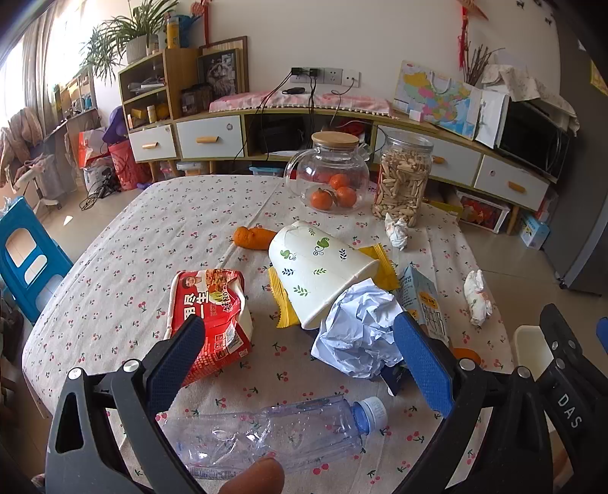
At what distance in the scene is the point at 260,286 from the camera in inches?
11.53

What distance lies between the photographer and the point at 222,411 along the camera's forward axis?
0.573 ft

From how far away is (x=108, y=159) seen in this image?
4.134ft

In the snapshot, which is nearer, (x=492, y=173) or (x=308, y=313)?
(x=308, y=313)

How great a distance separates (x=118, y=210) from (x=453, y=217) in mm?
1583

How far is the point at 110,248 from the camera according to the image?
343 millimetres

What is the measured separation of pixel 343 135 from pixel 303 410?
41.7cm

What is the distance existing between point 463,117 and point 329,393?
3.846ft

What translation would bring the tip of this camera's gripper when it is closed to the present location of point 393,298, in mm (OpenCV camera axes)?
(56, -7, 0)

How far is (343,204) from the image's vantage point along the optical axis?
0.410m

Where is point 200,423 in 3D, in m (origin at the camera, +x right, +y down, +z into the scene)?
(-0.094, 0.162, 0.162)

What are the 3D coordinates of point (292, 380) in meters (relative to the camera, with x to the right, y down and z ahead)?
(-0.007, 0.125, 0.204)

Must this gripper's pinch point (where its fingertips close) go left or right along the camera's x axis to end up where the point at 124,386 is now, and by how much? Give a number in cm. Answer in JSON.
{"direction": "left", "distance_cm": 5.6}

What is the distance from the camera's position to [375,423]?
0.458 feet

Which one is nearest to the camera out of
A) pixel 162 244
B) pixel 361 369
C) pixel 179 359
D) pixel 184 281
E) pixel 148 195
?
pixel 179 359

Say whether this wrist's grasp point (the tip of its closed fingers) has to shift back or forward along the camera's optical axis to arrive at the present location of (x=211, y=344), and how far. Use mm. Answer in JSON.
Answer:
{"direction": "forward", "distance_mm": 48}

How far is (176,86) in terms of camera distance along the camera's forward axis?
81.7cm

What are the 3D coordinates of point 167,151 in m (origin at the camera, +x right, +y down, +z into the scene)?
(-0.698, -0.527, 1.018)

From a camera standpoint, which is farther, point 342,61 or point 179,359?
point 342,61

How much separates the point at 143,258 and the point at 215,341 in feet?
0.780

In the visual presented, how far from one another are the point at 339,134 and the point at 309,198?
0.135 m

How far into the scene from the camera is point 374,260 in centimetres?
18.8

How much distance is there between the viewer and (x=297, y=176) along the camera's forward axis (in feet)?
1.338

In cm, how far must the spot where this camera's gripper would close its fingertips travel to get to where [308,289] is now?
5.0

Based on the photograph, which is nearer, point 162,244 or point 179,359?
point 179,359

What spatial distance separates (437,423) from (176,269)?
378 mm

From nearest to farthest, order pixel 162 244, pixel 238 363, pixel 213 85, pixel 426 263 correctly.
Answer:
1. pixel 238 363
2. pixel 426 263
3. pixel 162 244
4. pixel 213 85
